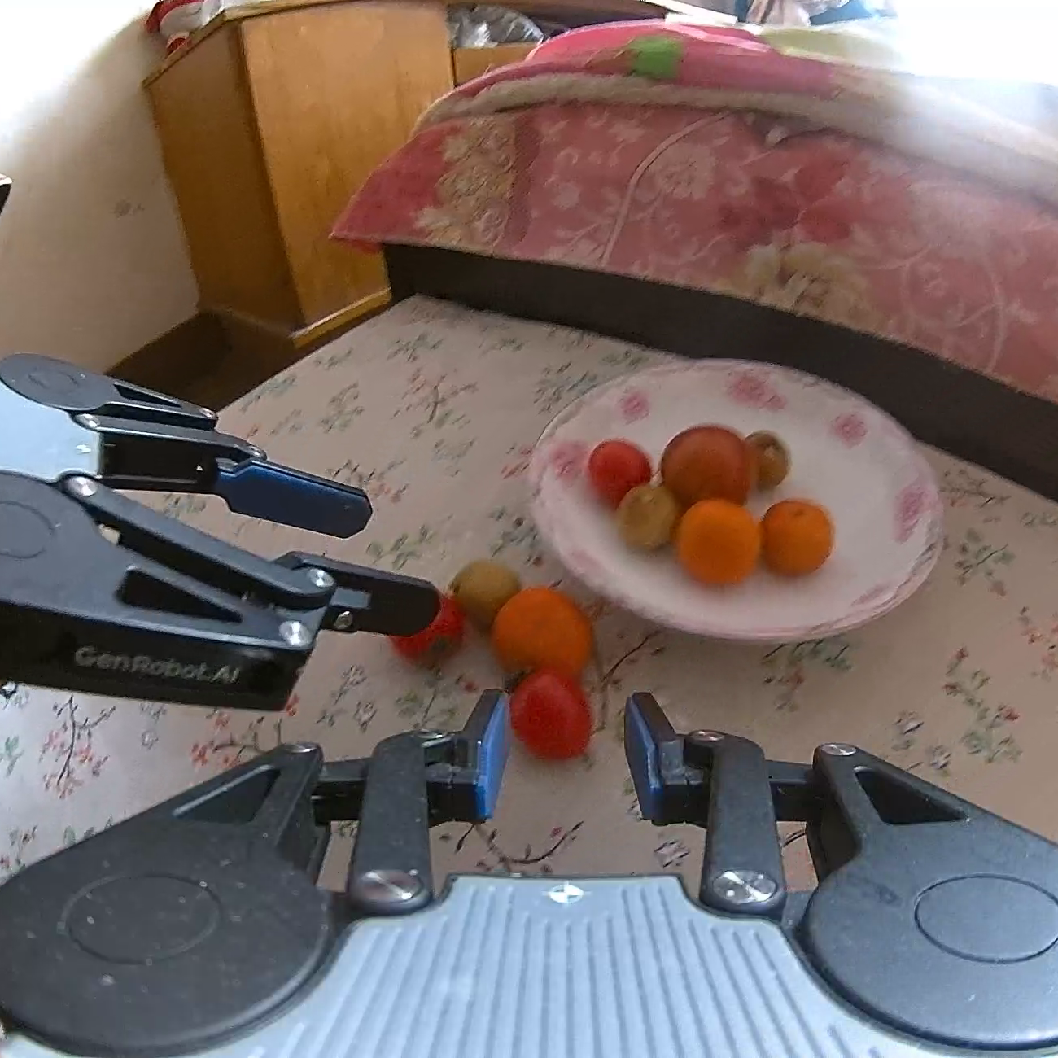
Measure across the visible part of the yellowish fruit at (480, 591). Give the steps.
Physical span ≈ 2.5 cm
Edge pixels: (463, 614), (503, 563)
Span in the image = √((503 − 463)² + (614 − 563)²) = 65 px
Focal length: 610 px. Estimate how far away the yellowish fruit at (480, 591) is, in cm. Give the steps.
Distance = focal length × physical span ÷ span in the image = 610 × 2.5 ÷ 65 = 23.5 cm
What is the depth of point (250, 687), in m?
0.102
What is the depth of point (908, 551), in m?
0.216
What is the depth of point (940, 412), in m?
0.284
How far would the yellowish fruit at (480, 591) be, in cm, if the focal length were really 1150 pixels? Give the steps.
Distance = focal length × physical span ÷ span in the image = 1150 × 2.5 ÷ 65 = 44.2 cm
